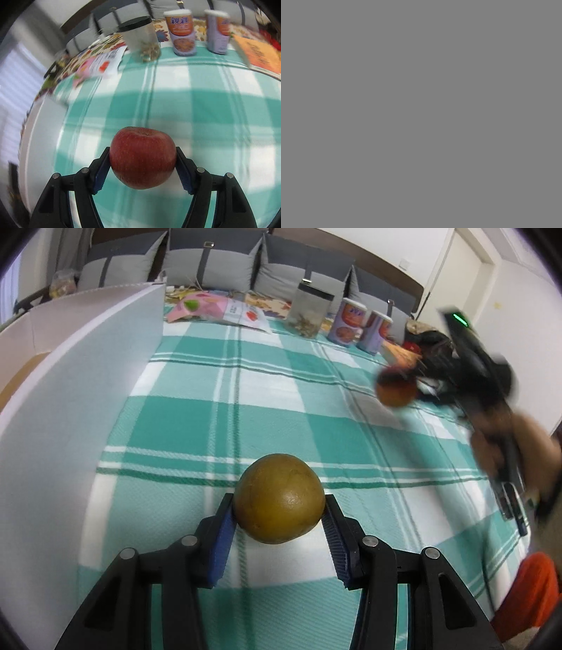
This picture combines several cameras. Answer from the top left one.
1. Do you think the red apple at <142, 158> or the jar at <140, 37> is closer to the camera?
red apple
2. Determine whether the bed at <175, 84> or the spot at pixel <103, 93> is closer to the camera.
bed at <175, 84>
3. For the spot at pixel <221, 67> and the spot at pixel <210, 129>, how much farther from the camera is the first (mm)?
30
